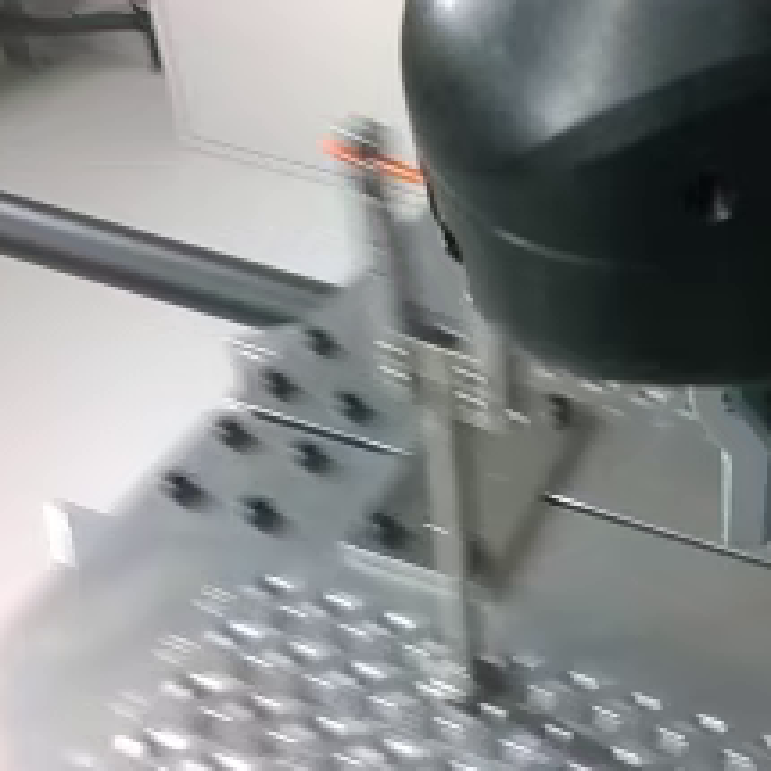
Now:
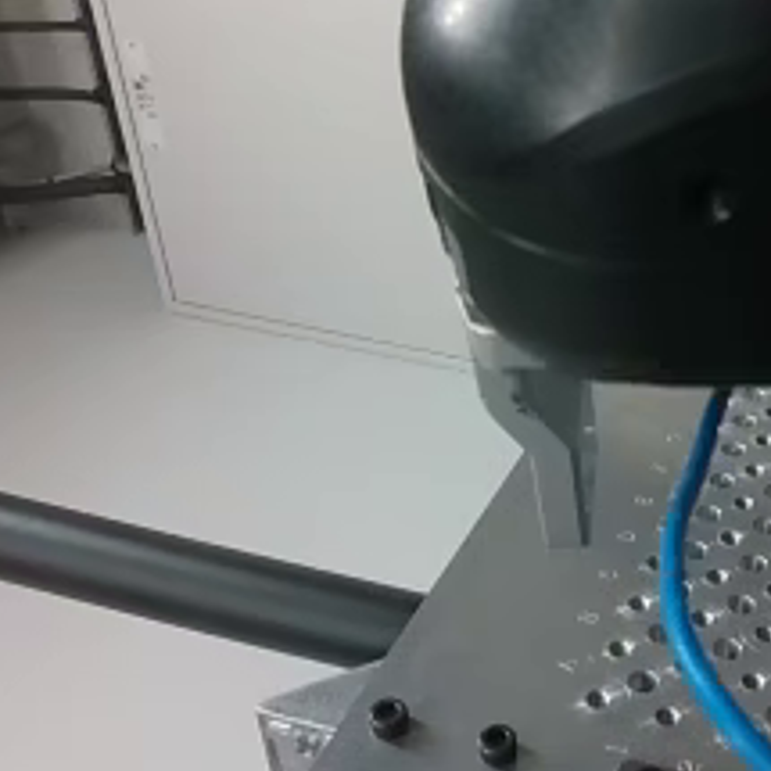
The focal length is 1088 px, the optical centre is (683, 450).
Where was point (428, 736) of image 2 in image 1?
[339, 351]
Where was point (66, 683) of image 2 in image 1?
[87, 462]
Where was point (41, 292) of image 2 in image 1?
[64, 121]
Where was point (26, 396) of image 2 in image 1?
hidden
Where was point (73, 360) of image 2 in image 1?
[93, 185]
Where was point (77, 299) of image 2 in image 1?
[97, 130]
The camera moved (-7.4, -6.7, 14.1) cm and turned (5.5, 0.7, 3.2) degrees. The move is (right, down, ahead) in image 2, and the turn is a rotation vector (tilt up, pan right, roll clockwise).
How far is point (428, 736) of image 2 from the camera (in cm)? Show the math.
In image 1: (339, 351)
Lens distortion: small
With the camera's turn undone = (339, 351) rotated by (-5.5, -0.7, -3.2) degrees = (323, 475)
Shift in y = 475 − 736 = -261 px
Pixels from centre = 475 − 450 = 25 px
Depth = (focal length × move down − pixels from centre × move ahead) / shift = (1088 × (-6.7) − 25 × 14.1) / (-261) = (-7289.6 − 352.5) / (-261) = -7642.1 / (-261) = 29.3 cm
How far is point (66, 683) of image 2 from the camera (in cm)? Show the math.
In image 1: (87, 462)
Lens distortion: small
With the camera's turn undone = (87, 462) rotated by (-5.5, -0.7, -3.2) degrees = (70, 601)
Shift in y = 601 − 683 = -82 px
Pixels from centre = 601 − 450 = 151 px
Depth = (focal length × move down − pixels from centre × move ahead) / shift = (1088 × (-6.7) − 151 × 14.1) / (-82) = (-7289.6 − 2129.1) / (-82) = -9418.7 / (-82) = 114.9 cm
